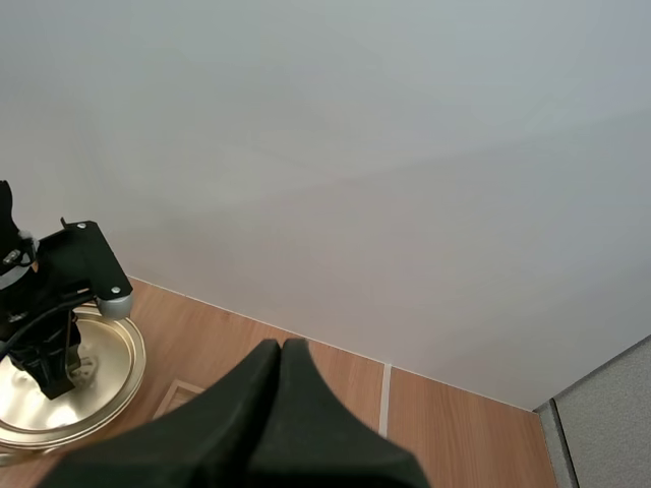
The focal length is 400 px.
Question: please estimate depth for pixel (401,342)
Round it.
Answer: Pixel (401,342) sits about 0.60 metres away.

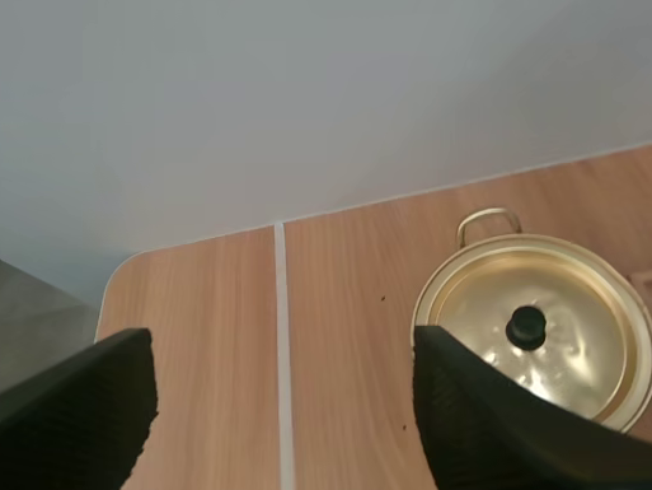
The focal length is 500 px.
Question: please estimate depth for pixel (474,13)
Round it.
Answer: Pixel (474,13) sits about 0.35 metres away.

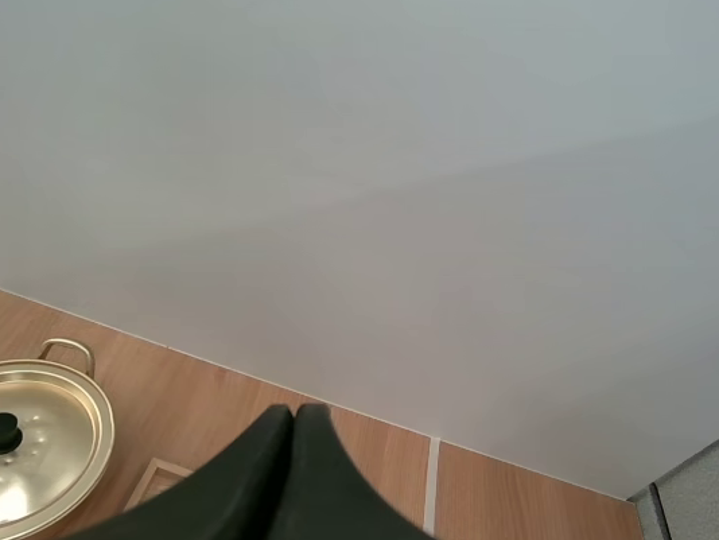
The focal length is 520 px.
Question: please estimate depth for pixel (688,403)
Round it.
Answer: Pixel (688,403) sits about 0.52 metres away.

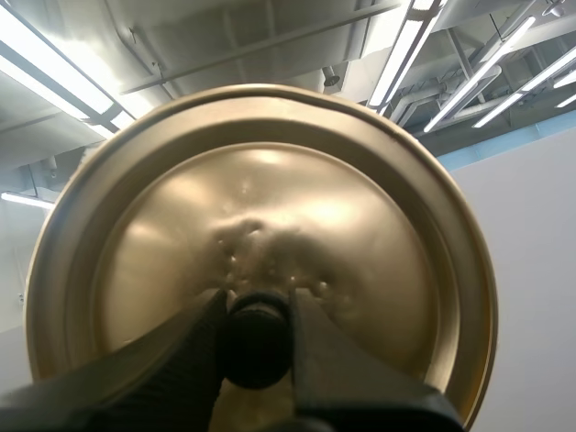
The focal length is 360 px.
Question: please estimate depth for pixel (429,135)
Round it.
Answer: Pixel (429,135) sits about 4.93 metres away.

